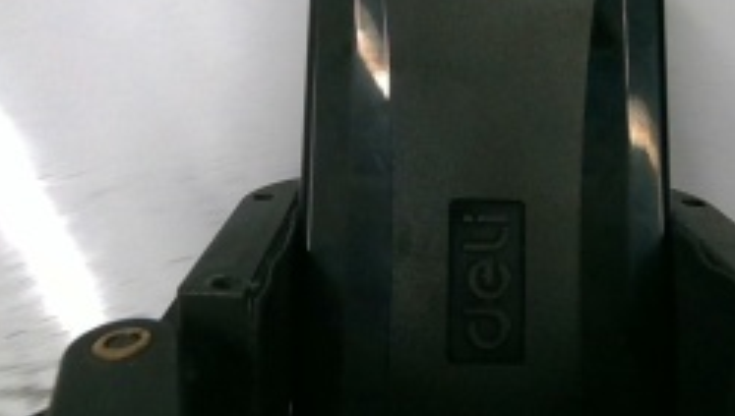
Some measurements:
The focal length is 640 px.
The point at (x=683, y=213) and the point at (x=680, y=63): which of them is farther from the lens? The point at (x=680, y=63)
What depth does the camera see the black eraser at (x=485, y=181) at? Around 2.9 inches
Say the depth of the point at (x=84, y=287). Around 4.4 inches
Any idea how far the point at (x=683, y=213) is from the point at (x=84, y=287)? Around 3.7 inches
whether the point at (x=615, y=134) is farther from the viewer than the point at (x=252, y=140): No
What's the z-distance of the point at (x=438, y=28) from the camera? Around 3.0 inches
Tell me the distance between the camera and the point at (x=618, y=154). Around 2.9 inches
